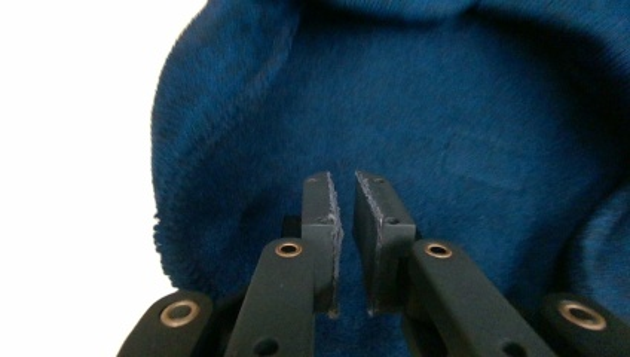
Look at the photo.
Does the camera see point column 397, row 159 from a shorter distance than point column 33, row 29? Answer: yes
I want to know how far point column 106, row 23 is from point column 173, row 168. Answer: 0.105 meters
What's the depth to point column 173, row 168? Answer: 0.091 meters
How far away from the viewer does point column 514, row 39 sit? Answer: 0.141 meters
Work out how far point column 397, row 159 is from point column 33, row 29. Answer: 0.170 meters
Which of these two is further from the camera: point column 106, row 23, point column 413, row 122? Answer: point column 106, row 23
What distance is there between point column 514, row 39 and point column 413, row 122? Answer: 0.065 meters
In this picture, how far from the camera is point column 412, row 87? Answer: 0.130 meters
